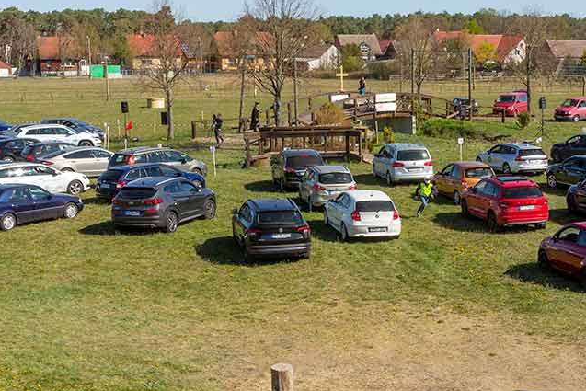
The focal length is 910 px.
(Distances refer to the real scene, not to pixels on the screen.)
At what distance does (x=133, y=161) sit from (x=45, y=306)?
51.6 feet

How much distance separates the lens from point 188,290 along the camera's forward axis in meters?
22.9

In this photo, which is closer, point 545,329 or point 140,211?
point 545,329

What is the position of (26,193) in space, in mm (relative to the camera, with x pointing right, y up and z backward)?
(-8254, 45, -30175)

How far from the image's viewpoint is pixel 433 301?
21.3 metres

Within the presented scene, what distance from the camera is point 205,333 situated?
1924 centimetres

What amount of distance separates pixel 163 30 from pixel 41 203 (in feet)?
141

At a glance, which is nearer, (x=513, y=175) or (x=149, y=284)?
(x=149, y=284)

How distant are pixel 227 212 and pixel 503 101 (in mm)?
33766

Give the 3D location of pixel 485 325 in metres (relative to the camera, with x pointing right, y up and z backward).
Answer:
(4.13, -2.80, -19.30)

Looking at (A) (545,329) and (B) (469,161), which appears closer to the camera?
(A) (545,329)

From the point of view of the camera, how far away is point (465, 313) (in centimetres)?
2030

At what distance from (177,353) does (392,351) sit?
4.10 meters

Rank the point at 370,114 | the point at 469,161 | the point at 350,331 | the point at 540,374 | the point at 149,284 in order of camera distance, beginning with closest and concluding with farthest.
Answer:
the point at 540,374 < the point at 350,331 < the point at 149,284 < the point at 469,161 < the point at 370,114

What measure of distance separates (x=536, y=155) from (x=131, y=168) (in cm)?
1556

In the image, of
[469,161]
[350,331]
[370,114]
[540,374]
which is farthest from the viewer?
[370,114]

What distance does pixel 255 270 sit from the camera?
80.4 feet

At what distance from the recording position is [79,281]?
23980 millimetres

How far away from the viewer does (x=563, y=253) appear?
22.0 metres

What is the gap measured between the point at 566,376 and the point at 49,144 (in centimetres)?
2857

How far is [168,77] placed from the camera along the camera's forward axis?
60.8 m

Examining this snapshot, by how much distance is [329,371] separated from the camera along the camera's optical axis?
16550mm

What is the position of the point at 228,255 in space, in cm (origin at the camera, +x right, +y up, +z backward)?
(-175, -168, -2610)
